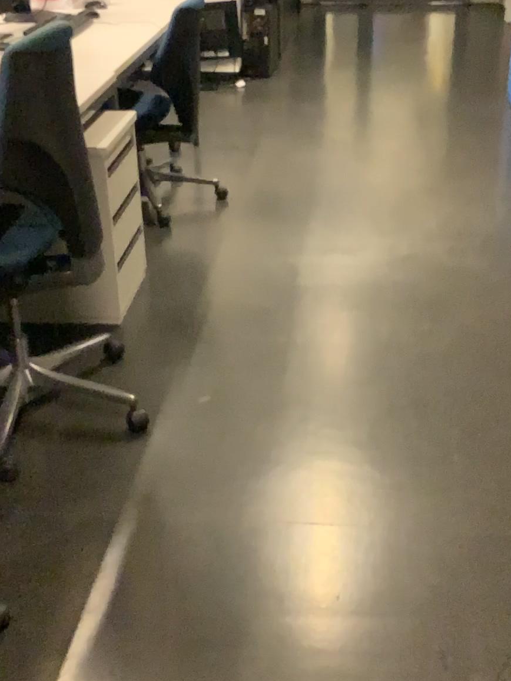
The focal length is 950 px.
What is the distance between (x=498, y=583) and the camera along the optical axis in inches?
80.7

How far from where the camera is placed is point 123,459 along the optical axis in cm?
250

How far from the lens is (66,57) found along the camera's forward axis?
222 centimetres

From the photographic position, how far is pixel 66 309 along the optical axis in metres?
3.07

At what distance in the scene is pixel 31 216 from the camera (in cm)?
234

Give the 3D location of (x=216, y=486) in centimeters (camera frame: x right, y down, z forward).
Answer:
(-10, 36, 239)

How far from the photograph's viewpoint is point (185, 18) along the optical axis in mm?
3882

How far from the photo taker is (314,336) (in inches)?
120

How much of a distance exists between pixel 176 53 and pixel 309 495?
2279mm

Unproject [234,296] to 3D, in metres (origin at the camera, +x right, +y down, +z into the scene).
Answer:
(-0.07, -0.15, 3.34)

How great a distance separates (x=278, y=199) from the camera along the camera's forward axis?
165 inches

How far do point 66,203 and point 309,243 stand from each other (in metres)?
1.57

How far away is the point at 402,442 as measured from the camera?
8.29 ft

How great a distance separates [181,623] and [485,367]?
1327 mm

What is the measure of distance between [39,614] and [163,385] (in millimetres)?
937

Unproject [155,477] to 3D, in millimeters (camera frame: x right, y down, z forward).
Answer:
(-254, 347, 2427)
